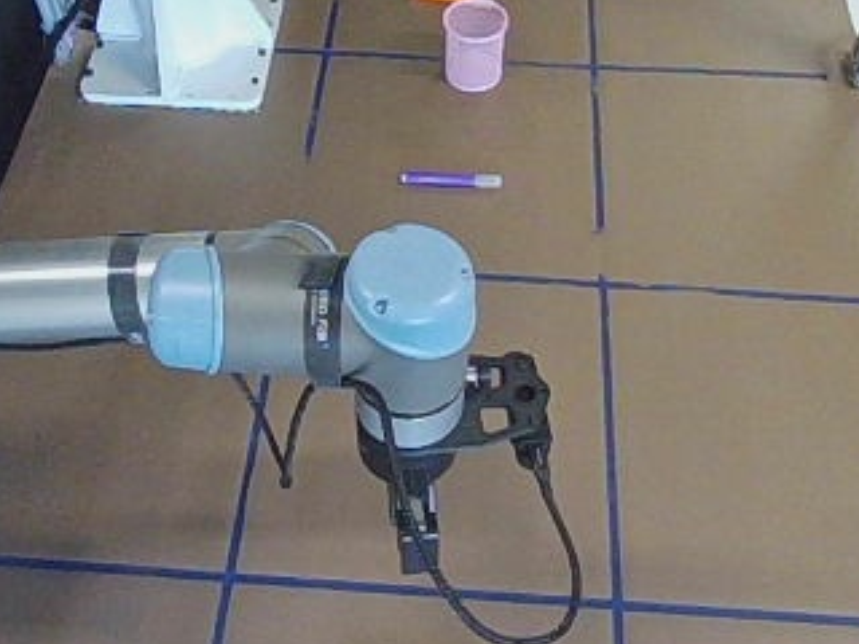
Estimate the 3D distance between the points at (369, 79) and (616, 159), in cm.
37.8
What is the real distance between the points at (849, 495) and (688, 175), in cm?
47.9
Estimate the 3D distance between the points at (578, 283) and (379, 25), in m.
0.551
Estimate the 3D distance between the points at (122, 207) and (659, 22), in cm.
84.5
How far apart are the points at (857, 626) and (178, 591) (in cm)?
68.6
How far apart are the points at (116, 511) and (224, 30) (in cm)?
72.8
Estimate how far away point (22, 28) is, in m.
1.557
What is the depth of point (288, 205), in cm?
131.1
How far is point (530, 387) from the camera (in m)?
0.702
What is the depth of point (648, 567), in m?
1.030
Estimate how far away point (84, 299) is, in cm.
71.1
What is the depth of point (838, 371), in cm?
116.4
